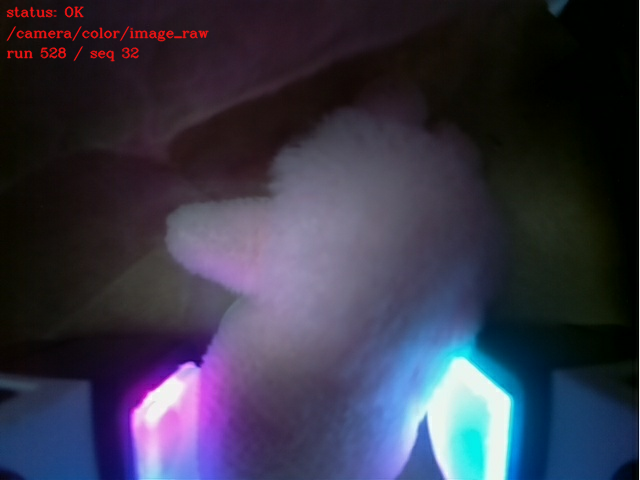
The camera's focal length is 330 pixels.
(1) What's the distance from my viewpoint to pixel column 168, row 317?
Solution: 8.3 cm
